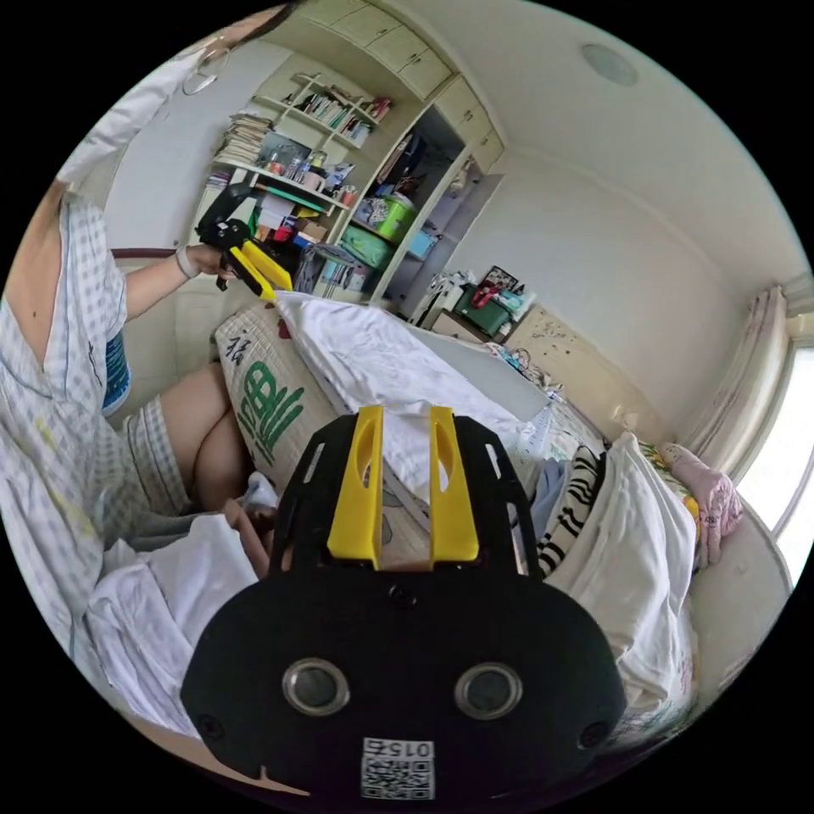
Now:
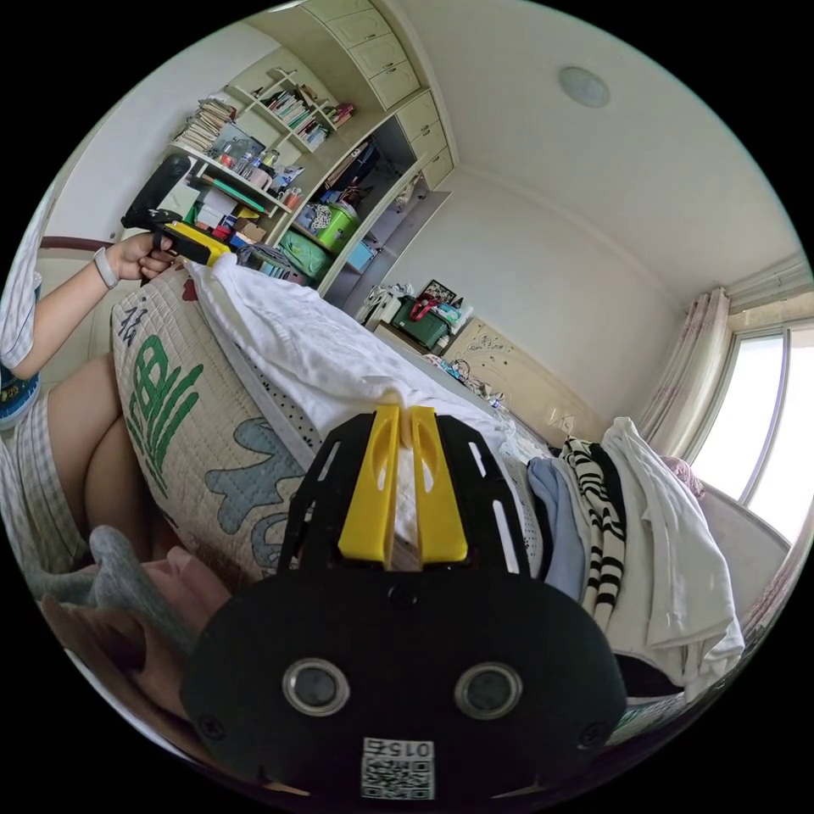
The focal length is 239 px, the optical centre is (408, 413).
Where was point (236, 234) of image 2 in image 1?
[299, 234]
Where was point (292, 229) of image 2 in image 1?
[351, 224]
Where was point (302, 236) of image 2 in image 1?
[362, 230]
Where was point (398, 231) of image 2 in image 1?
[457, 217]
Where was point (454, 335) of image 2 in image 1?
[517, 322]
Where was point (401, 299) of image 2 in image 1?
[463, 287]
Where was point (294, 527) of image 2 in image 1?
on the gripper
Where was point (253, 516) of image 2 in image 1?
hidden
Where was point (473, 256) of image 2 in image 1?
[534, 241]
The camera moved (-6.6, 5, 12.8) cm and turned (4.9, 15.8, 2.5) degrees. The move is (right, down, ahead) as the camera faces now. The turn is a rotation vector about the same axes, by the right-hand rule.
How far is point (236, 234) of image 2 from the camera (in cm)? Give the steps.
Same point in image 1: (299, 234)
Lens distortion: too large to triangulate
Depth by eye ~ 130.9 cm
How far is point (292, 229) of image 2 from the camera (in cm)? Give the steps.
Same point in image 1: (351, 224)
Lens distortion: too large to triangulate
Depth by eye ~ 171.9 cm
